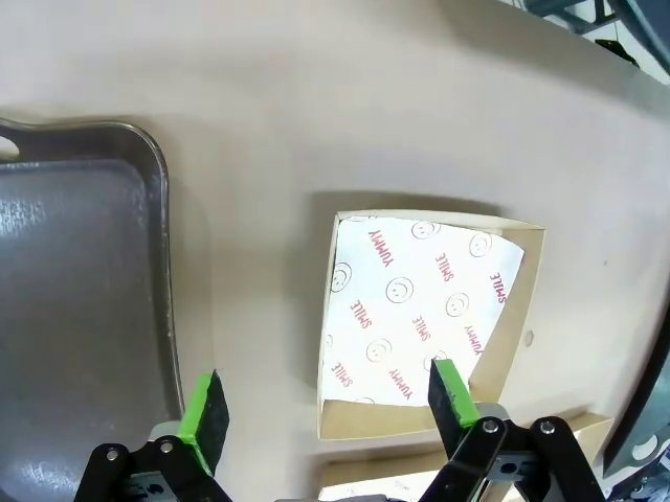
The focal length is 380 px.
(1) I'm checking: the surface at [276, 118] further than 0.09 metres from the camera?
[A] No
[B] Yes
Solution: B
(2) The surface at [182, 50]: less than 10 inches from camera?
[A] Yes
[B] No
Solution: A
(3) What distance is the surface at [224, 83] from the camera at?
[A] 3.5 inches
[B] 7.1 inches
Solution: B
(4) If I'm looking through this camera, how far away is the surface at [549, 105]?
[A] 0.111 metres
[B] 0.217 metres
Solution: B
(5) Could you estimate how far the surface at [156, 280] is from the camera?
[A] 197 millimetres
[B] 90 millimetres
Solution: A
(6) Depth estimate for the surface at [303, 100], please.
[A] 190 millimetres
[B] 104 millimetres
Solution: A
